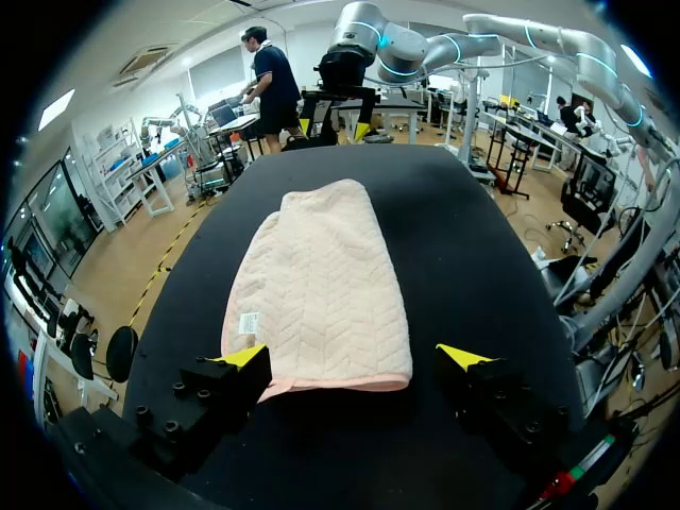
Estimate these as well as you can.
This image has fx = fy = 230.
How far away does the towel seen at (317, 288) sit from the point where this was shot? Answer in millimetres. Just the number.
267
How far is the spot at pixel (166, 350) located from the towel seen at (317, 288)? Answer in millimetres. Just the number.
251
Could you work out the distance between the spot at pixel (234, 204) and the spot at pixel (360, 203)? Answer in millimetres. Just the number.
322
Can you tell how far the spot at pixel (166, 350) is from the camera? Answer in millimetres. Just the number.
230
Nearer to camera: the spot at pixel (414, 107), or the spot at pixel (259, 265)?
spot at pixel (259, 265)
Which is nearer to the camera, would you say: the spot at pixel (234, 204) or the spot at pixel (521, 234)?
spot at pixel (234, 204)
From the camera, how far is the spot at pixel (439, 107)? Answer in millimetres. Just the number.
2616
